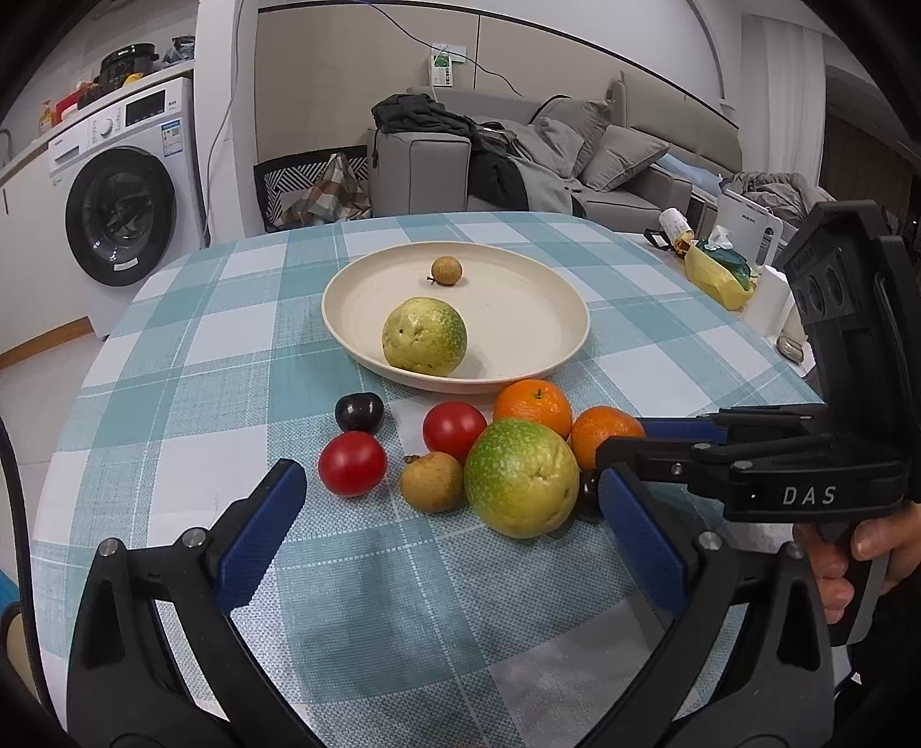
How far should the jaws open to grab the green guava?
Around 4.7 centimeters.
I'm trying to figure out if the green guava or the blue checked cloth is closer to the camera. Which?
The green guava.
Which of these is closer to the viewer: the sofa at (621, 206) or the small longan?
The small longan.
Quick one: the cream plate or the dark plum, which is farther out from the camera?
The cream plate.
